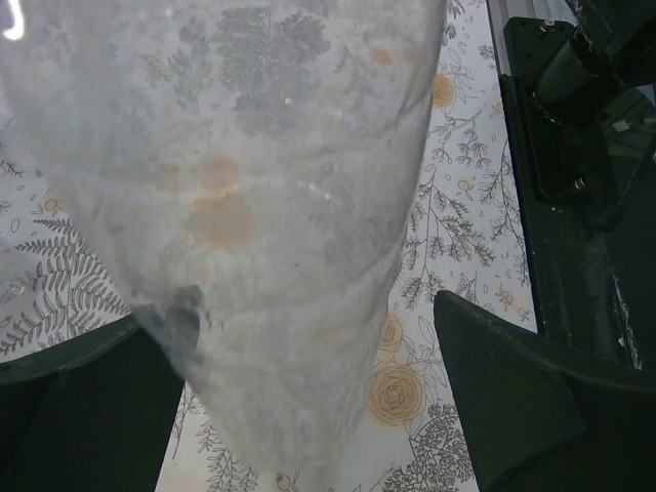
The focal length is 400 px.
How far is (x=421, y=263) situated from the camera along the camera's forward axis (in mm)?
299

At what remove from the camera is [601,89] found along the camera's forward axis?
0.311 meters

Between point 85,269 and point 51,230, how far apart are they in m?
0.040

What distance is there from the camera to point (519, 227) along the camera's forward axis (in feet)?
1.039

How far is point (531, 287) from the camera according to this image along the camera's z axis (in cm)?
30.4

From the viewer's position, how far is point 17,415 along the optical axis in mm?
61

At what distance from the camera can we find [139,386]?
0.331 feet

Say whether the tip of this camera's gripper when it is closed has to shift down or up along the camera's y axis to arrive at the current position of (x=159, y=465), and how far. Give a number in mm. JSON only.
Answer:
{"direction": "down", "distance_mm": 44}

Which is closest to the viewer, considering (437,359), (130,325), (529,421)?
(529,421)

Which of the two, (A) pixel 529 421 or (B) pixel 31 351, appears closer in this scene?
(A) pixel 529 421

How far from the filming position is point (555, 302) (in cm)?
30.0

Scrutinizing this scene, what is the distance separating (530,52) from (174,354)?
41.4 centimetres

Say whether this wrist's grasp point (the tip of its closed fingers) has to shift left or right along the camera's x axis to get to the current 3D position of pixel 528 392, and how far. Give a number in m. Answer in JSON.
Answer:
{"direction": "right", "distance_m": 0.043}

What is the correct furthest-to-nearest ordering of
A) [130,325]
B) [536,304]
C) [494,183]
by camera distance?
[494,183] > [536,304] > [130,325]

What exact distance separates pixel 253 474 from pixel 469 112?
329mm

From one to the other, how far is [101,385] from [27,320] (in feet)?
0.762

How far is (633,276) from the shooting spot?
0.311 meters

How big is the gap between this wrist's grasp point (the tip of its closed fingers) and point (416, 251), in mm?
171

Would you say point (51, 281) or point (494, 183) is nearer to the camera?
point (51, 281)

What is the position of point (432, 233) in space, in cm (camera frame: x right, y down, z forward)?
(8.6, -1.3, 30.9)

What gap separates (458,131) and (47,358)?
33.8 centimetres

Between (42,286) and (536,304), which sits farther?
(536,304)

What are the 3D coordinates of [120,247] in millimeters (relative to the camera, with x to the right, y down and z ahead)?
(-144, -2, 288)

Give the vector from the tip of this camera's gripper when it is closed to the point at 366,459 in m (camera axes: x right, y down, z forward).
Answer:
(0.031, 0.114, 0.101)

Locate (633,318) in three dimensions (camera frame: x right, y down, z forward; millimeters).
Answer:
(236, 52, 298)

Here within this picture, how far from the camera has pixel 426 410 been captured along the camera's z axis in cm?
26.4

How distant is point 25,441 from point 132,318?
49 mm
